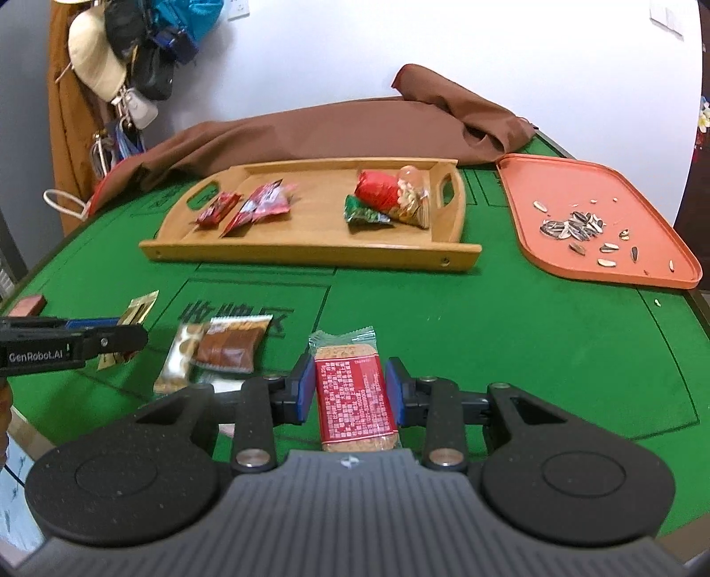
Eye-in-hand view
depth at the red cracker packet at (350, 399): 12 cm
the orange tray at (599, 262) camera depth: 27 cm
the orange tray at (599, 262) / the red cracker packet at (350, 399) distance: 30 cm
the spot at pixel (146, 385)/the spot at pixel (426, 206) farther from lens: The spot at pixel (426, 206)
the spot at pixel (146, 385) → the spot at pixel (551, 216) length: 46 cm
depth to the spot at pixel (383, 61): 84 cm
the spot at pixel (434, 166) depth (from camera): 46 cm
Distance (the spot at pixel (434, 166), the spot at pixel (426, 206)): 14 cm
